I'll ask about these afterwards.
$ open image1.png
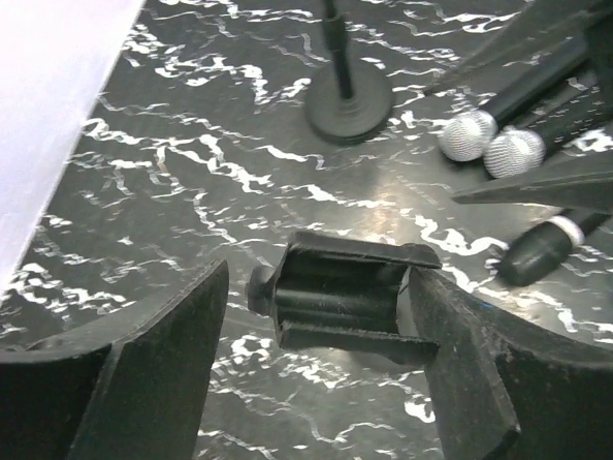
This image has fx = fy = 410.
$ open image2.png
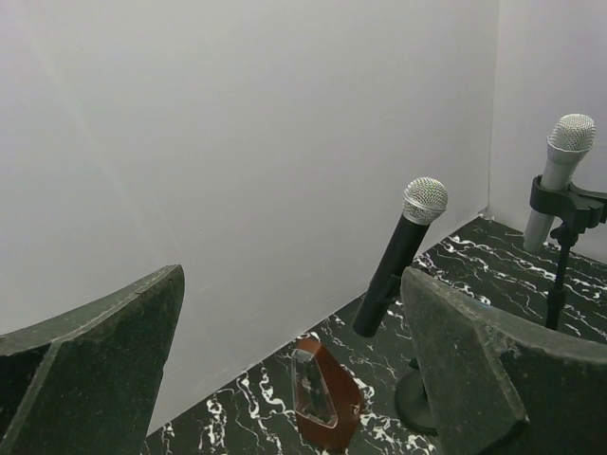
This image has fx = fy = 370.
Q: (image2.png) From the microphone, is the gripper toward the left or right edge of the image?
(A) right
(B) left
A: (B) left
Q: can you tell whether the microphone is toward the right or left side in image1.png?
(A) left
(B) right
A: (B) right
